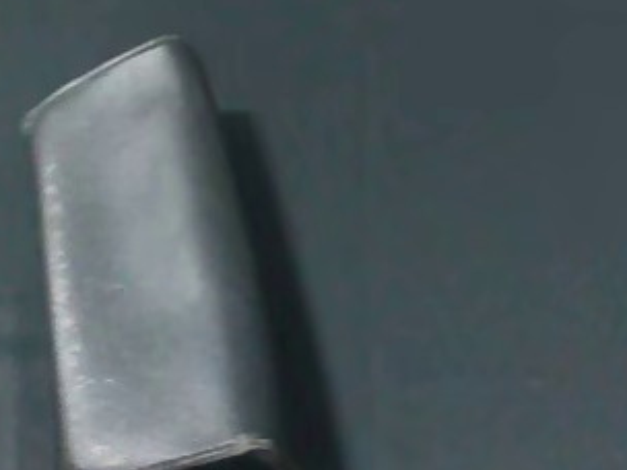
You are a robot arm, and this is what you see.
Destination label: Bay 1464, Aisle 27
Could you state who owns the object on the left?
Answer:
The photo does not reveal who owns it.
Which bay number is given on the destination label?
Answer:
Bay 1464
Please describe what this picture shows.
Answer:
A smooth grey object with a slightly shiny, rounded body and thin rims at its ends appears against a plain dark grey background, with a dark shadow beside it.
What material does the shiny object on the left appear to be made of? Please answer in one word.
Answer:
Metal
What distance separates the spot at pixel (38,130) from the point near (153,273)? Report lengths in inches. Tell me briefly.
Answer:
Approximately 3.5 inches.
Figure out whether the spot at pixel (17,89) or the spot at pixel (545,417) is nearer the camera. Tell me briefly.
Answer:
The spot at pixel (545,417) is closer to the camera.
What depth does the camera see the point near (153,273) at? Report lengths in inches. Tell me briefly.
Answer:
Close to 15.7 inches.
